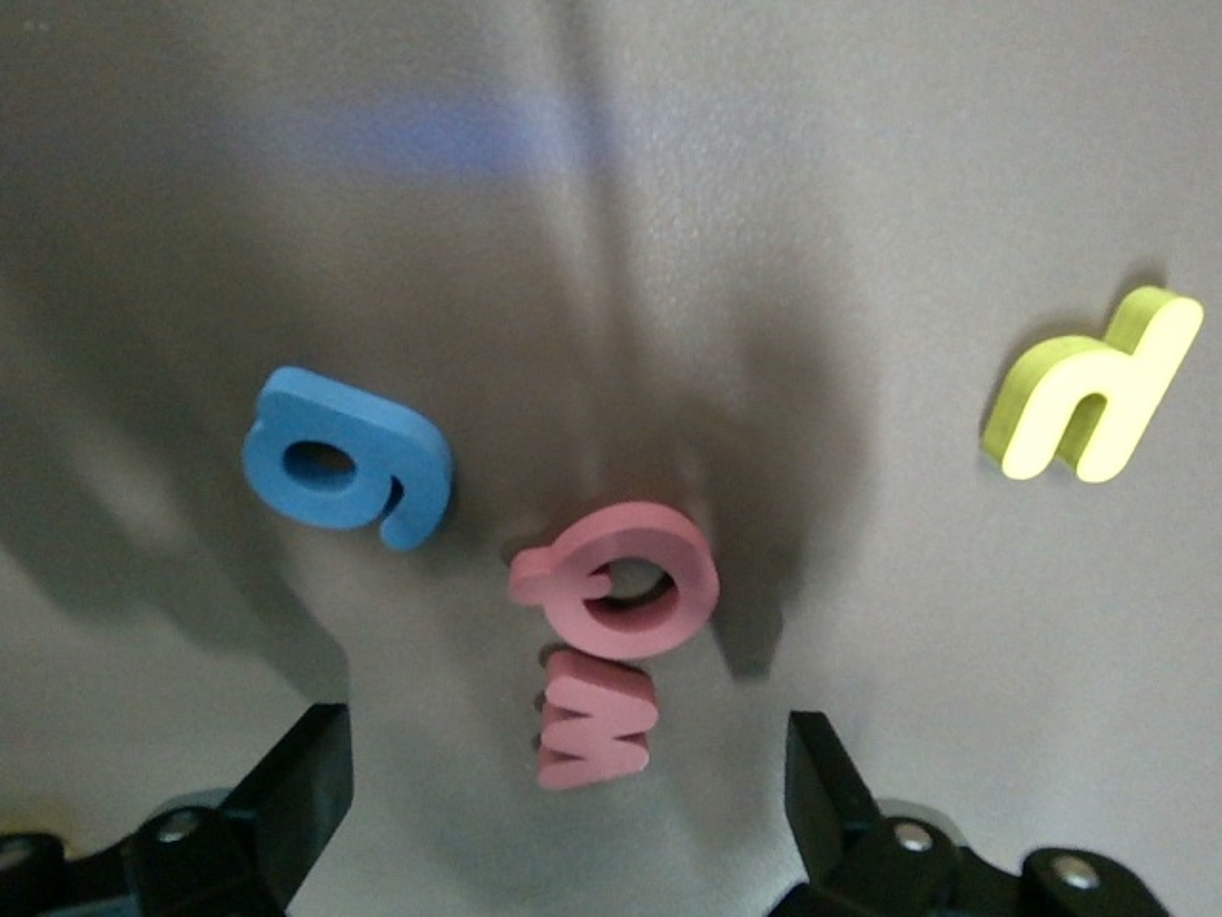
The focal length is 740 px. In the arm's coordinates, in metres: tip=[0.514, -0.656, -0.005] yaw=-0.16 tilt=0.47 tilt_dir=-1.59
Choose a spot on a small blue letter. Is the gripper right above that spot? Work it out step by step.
Small blue letter: pixel (337, 457)
Spot straight below the gripper: (570, 746)
Error right in the image ≈ -0.036 m
Error up in the image ≈ 0.076 m
Image right, in the arm's axes = (cos(yaw), sin(yaw)) = (cos(-0.16), sin(-0.16)) = (0.987, -0.159)
Image up, in the arm's axes = (-sin(yaw), cos(yaw)) = (0.159, 0.987)
Move = error right × image right + error up × image up = -0.036 × (0.987, -0.159) + 0.076 × (0.159, 0.987) = (-0.023, 0.081) m
Goal = tip + move = (0.514, -0.656) + (-0.023, 0.081) = (0.491, -0.575) m
Distance to move = √((-0.023)² + 0.081²) = 0.084 m
Lined up (within 0.02 m)? 0.084 ≥ 0.02, so no
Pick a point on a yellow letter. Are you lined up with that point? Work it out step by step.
Yellow letter: pixel (1121, 371)
Spot straight below the gripper: (570, 746)
Error right in the image ≈ 0.093 m
Error up in the image ≈ 0.088 m
Image right, in the arm's axes = (cos(yaw), sin(yaw)) = (cos(-0.16), sin(-0.16)) = (0.987, -0.159)
Image up, in the arm's axes = (-sin(yaw), cos(yaw)) = (0.159, 0.987)
Move = error right × image right + error up × image up = 0.093 × (0.987, -0.159) + 0.088 × (0.159, 0.987) = (0.106, 0.072) m
Goal = tip + move = (0.514, -0.656) + (0.106, 0.072) = (0.620, -0.584) m
Distance to move = √(0.106² + 0.072²) = 0.128 m
Lined up (within 0.02 m)? 0.128 ≥ 0.02, so no
